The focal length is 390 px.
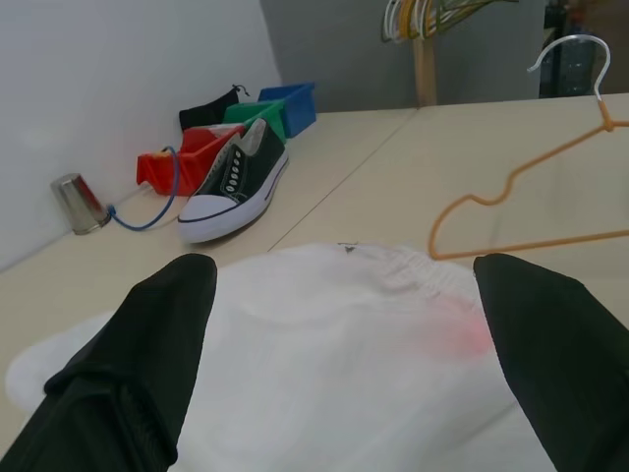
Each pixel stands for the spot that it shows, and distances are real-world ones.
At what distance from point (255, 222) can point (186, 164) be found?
168 millimetres

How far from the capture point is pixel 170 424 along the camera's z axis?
71 millimetres

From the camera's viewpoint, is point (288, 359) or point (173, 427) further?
point (288, 359)

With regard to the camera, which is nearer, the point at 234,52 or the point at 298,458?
the point at 298,458

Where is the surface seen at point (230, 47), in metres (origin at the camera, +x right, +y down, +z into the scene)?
(-0.183, -0.418, 0.841)

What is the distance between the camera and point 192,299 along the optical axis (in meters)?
0.08

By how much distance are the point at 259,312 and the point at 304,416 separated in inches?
4.46

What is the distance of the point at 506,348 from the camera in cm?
8.7

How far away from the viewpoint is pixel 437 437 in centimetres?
21.1

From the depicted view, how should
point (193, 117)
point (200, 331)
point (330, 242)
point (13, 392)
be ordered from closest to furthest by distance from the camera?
1. point (200, 331)
2. point (13, 392)
3. point (330, 242)
4. point (193, 117)

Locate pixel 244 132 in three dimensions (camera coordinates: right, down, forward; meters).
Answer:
(-0.114, -0.173, 0.631)

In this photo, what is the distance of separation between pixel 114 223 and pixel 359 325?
1.619 ft

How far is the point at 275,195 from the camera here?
56.5 centimetres

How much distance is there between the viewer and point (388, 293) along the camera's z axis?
1.025 feet

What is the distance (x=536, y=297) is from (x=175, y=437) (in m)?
0.07

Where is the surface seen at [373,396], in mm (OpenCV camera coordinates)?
(37, 99, 241)

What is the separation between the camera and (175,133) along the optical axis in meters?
0.77

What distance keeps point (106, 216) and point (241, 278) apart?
1.247 ft

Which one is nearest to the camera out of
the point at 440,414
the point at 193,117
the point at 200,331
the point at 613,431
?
the point at 613,431

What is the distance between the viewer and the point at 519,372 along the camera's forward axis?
0.271 ft

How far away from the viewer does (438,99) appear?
840 mm

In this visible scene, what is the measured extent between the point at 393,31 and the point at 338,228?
394 millimetres

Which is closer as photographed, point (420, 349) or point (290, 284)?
point (420, 349)
